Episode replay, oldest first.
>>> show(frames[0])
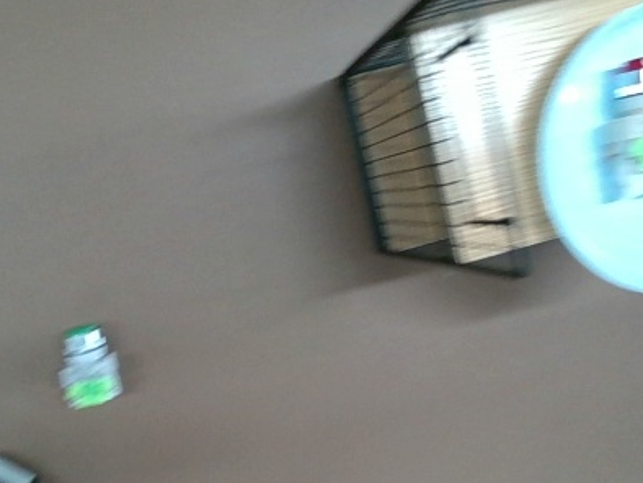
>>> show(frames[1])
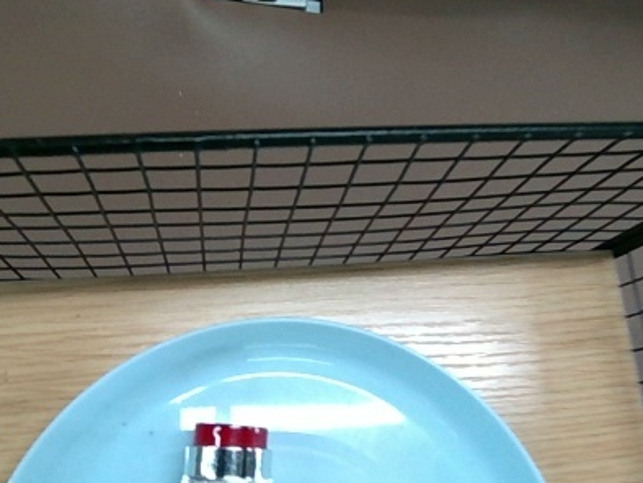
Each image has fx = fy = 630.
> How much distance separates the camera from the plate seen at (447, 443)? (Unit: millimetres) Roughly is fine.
About 216 mm.
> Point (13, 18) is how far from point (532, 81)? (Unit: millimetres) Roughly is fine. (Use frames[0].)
Around 393 mm.
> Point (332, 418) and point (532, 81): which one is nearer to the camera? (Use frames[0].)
That would be point (532, 81).
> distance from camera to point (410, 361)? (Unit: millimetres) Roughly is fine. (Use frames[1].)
Approximately 213 mm.
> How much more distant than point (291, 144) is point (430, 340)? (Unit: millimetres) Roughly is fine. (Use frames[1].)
The gap is 88 mm.
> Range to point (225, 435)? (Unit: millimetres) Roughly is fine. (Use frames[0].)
Looks like 552 mm.
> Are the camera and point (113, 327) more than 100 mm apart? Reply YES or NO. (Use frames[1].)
YES
